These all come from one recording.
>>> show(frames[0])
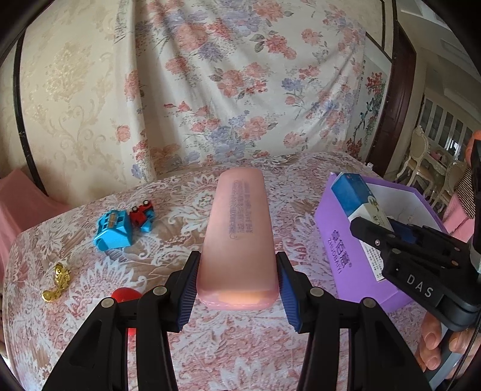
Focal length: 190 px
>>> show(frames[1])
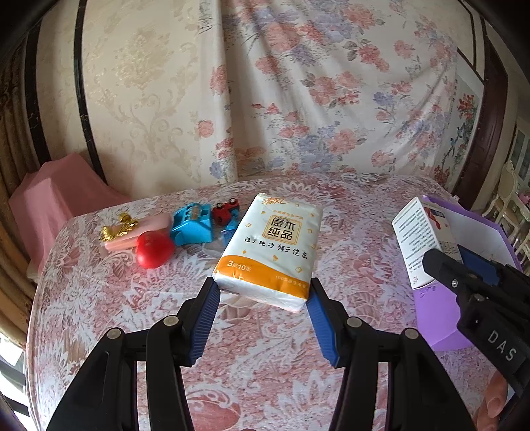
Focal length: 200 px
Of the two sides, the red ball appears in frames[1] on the left.
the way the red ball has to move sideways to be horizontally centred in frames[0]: right.
